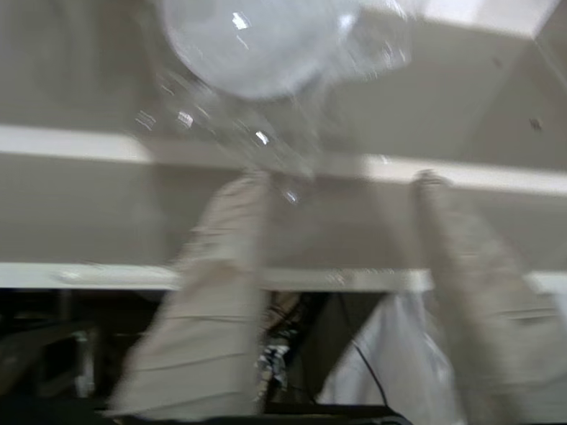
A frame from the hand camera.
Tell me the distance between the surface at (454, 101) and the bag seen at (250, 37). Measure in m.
0.146m

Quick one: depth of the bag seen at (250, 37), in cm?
18.3cm

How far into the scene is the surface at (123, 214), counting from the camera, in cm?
19.3cm

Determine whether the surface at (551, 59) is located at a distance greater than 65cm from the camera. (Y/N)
N

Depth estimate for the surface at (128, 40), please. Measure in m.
0.248m

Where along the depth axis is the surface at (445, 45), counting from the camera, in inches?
12.2in

